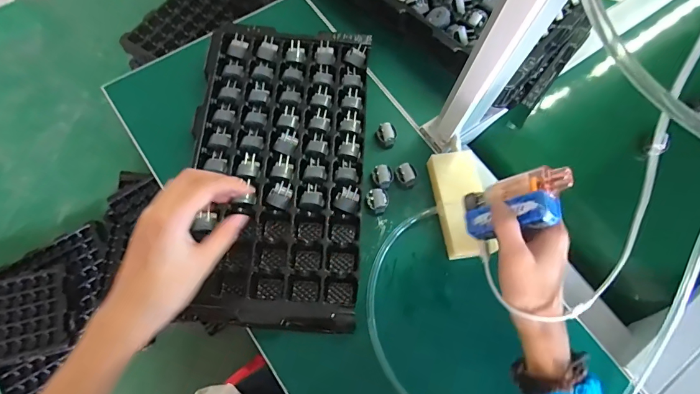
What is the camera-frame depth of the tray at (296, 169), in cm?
44.1
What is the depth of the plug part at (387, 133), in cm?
46.4
